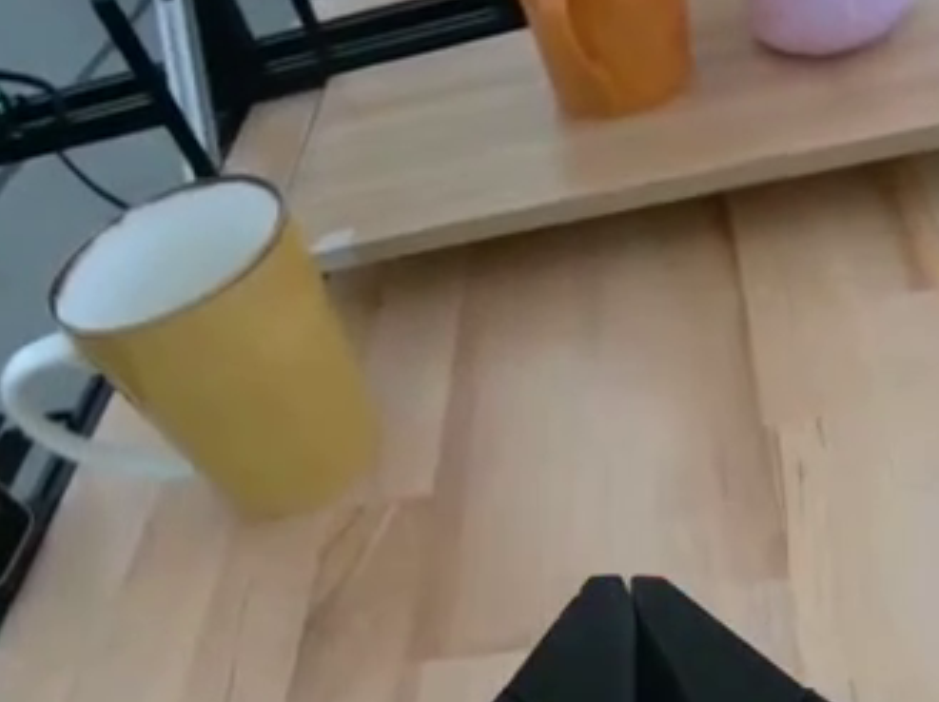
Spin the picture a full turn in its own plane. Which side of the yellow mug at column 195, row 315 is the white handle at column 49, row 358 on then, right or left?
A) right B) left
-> B
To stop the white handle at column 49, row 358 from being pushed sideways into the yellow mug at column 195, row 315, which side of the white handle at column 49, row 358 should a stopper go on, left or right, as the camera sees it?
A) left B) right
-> B
